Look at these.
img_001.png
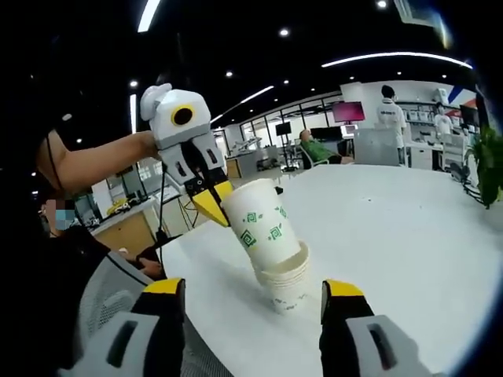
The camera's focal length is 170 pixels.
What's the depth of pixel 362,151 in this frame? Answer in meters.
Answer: 1.3 m
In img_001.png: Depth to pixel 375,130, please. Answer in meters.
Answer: 1.1 m
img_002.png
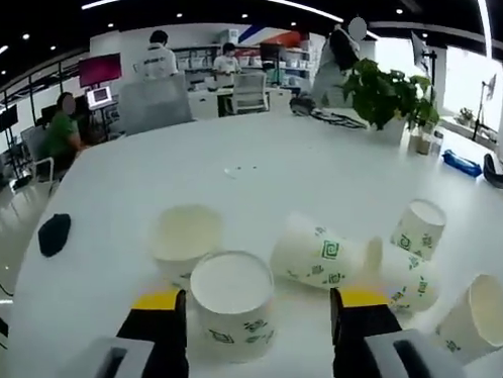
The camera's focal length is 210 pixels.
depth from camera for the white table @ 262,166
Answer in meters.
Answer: 0.5 m
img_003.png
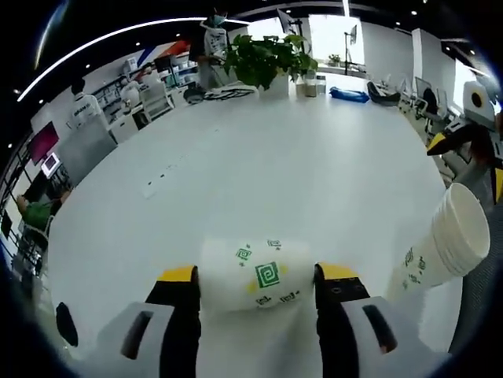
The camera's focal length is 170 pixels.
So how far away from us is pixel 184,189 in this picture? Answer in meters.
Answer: 0.3 m
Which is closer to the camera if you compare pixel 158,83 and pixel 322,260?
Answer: pixel 322,260
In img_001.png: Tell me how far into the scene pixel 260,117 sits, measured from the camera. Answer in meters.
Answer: 5.3 m
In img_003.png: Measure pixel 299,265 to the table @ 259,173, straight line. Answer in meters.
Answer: 0.2 m
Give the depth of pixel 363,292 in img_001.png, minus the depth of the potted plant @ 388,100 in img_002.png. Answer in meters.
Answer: -0.4 m
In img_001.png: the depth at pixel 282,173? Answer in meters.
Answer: 4.5 m
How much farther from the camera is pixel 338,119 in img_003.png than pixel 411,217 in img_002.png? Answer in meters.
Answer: 0.2 m
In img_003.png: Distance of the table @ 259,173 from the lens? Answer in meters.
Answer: 0.3 m
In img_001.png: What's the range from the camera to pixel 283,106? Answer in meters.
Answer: 5.1 m
